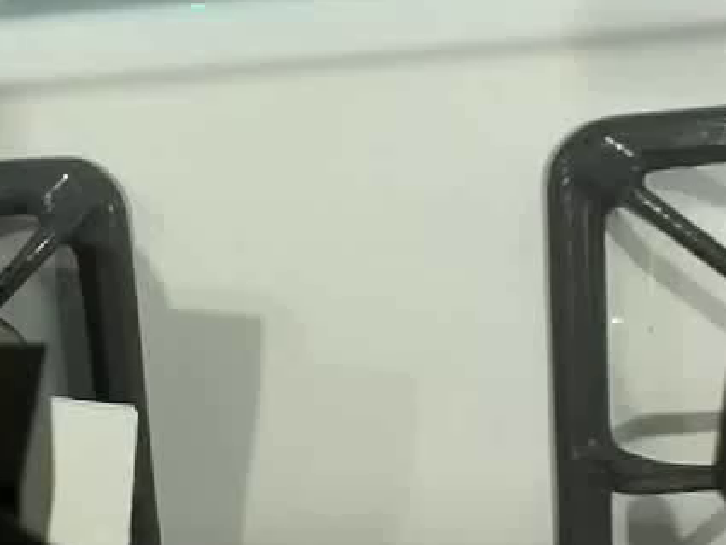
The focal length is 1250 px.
Tell me the distance between the surface at 197,513 and the grate at 103,296. In inches, please. Return JSON.
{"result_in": 3.6}

what is distance of the grate at 103,296 to the camera
In inches, please. Return JSON.
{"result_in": 16.9}

I'd like the distance from the camera to the surface at 328,36. In inches, please. Return JSON.
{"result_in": 16.6}

The surface at 154,98 — depth, in inches? Return JSON.
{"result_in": 16.6}

Any idea how far the surface at 503,166 is from the surface at 267,234, in inches? Return JSON.
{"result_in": 3.3}

